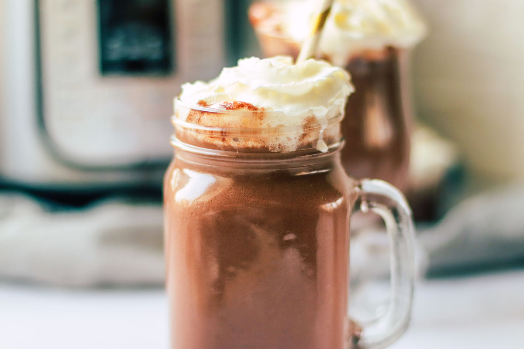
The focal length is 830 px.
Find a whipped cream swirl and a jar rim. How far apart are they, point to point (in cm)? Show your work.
Whipped cream swirl: at (277, 89), depth ≈ 34.0 cm
Jar rim: at (248, 129), depth ≈ 33.8 cm
Offset across the image ≈ 2.0 cm
Depth offset = 34.0 - 33.8 = 0.2 cm
Total distance = sqrt(offset across the image^2 + depth offset^2) = sqrt(2.0^2 + 0.2^2) = 2.0 cm
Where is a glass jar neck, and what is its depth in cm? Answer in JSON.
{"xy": [258, 158], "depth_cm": 34.0}
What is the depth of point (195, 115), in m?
0.35
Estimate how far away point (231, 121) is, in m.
0.34
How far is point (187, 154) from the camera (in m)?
0.36
